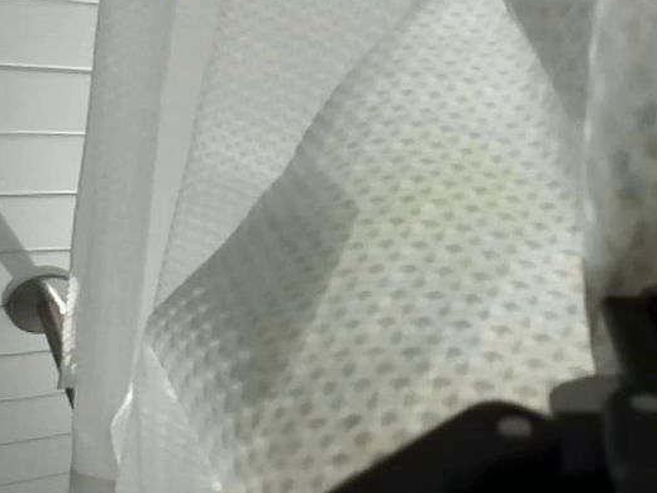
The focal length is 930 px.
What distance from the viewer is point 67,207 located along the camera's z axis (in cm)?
106.4

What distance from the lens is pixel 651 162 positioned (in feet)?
0.506

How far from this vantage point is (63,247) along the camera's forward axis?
3.575ft

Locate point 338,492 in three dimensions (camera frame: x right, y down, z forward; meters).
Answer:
(0.001, 0.028, 0.106)

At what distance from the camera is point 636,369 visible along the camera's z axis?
0.435 ft

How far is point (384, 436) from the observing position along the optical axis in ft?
0.588

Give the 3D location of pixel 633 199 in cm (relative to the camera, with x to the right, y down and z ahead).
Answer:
(5.3, -0.8, 15.6)

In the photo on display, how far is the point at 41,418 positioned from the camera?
3.949 ft

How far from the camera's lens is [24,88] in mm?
974

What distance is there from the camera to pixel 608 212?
16.0 centimetres

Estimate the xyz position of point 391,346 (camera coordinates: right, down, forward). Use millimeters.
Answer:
(13, 21, 191)

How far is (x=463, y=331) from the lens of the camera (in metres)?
0.188
